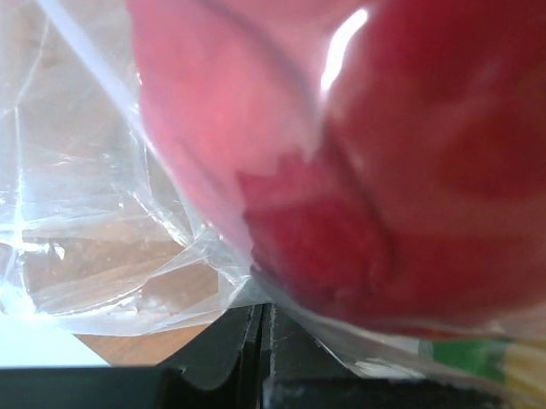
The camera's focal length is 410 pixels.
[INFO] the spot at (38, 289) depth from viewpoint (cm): 16.9
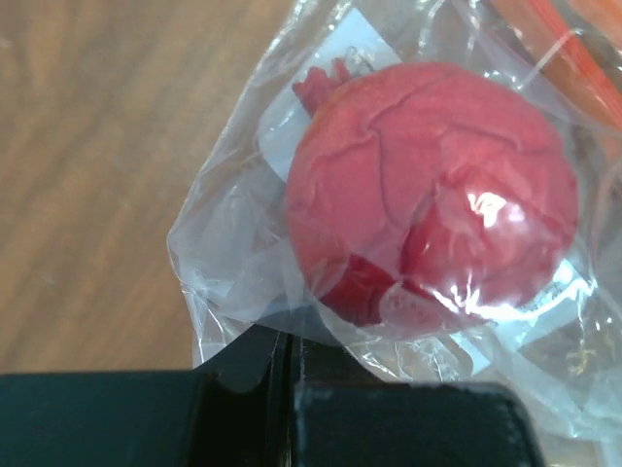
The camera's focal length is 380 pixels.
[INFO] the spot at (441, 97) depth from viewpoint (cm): 8.3
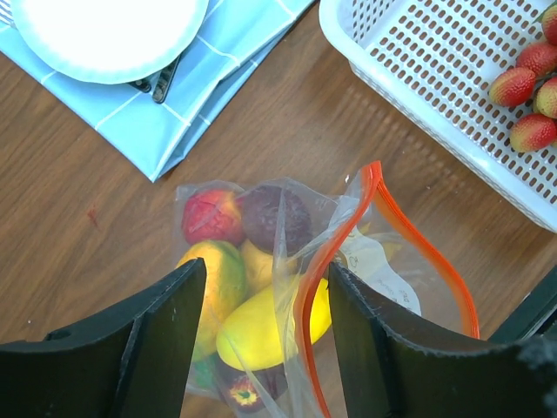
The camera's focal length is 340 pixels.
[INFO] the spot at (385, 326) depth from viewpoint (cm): 8.0
